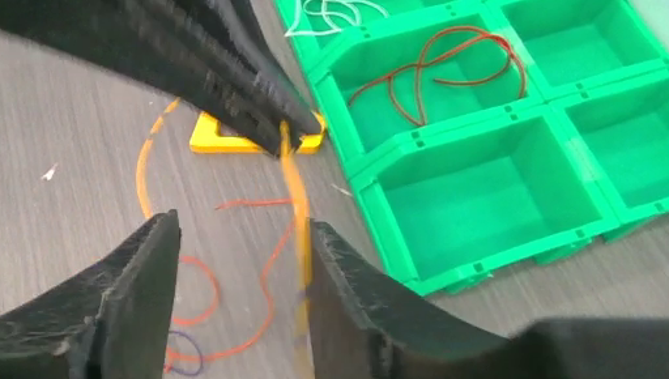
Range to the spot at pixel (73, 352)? About 6.9 centimeters.
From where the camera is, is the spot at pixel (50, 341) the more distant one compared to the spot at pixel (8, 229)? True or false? False.
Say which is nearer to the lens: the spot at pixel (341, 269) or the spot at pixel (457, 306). The spot at pixel (341, 269).
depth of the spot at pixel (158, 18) About 11.5 centimeters.
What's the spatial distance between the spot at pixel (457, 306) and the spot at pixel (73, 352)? About 48.5 centimeters.
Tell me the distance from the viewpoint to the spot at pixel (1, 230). About 50.5 centimeters.
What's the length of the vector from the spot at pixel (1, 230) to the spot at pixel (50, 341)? About 52.3 centimeters.
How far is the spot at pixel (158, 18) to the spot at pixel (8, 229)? About 48.5 centimeters.
